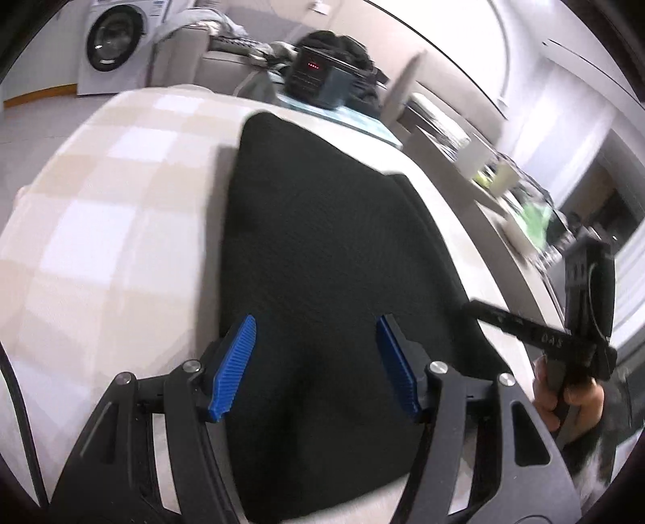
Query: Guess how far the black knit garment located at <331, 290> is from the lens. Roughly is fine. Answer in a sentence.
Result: The black knit garment located at <331, 290> has a depth from the camera of 201mm.
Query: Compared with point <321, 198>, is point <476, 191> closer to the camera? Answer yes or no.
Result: no
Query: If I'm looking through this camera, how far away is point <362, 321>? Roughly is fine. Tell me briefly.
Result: Looking through the camera, point <362, 321> is about 198mm away.
